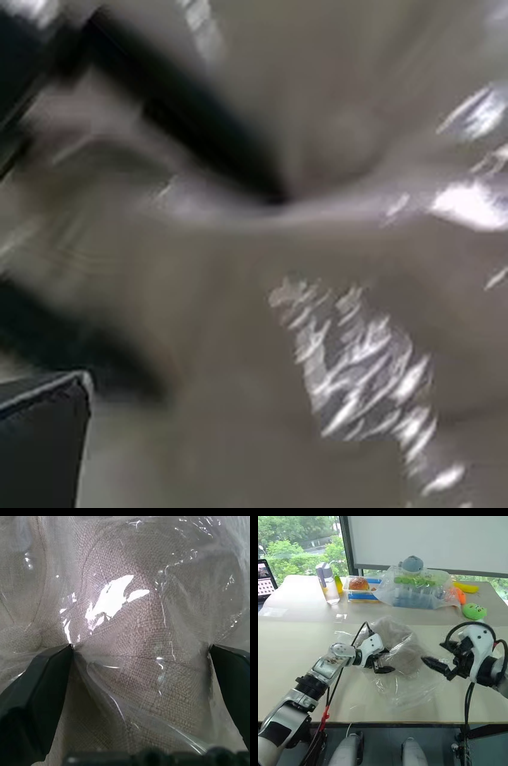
Prompt: Depth reading at pixel (135,355)?
1. 21 cm 2. 13 cm
Response: 1

Prompt: Pixel (80,135) or the cap near (492,293): which one is farther away from the camera?
1. the cap near (492,293) 2. pixel (80,135)
Response: 2

Prompt: please estimate depth for pixel (351,13)
1. 25 cm 2. 37 cm
Response: 1

Prompt: I need to know which is nearer the camera, pixel (140,379) or pixel (293,154).
1. pixel (293,154) 2. pixel (140,379)
Response: 2

Prompt: I'd like to know the distance between the cap near (492,293) and pixel (106,87).
1. 5 cm 2. 8 cm 3. 16 cm 4. 11 cm
Response: 4

Prompt: Depth of pixel (106,87) from the viewer?
1. 24 cm 2. 52 cm
Response: 1

